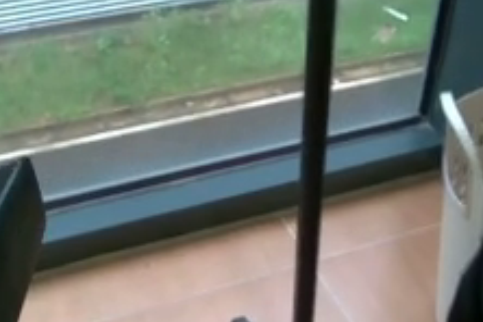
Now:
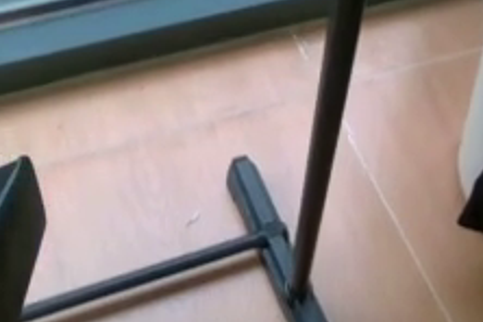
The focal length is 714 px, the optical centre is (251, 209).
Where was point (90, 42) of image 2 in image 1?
[103, 228]
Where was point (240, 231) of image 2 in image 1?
out of view
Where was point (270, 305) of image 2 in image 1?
out of view
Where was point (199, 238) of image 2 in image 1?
out of view
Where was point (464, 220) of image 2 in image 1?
out of view
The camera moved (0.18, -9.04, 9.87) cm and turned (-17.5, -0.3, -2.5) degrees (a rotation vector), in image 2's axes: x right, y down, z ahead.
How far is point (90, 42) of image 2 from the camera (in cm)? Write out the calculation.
In image 1: (103, 228)
Lens distortion: small
With the camera's turn undone = (103, 228) rotated by (17.5, 0.3, 2.5) degrees = (105, -2)
Parallax in y = -2 − 42 = -44 px
Pixels from centre = -2 − 209 = -211 px
Depth = (focal length × move down − pixels from centre × move ahead) ÷ parallax = (714 × (-9.04) − (-211) × 9.87) ÷ (-44) = (-6454.56 − (-2082.57)) ÷ (-44) = -4371.99 ÷ (-44) = 99.4 cm
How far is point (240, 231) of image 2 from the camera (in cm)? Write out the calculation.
In image 1: out of view, so can't triangulate
Depth by eye ≈ 87.1 cm
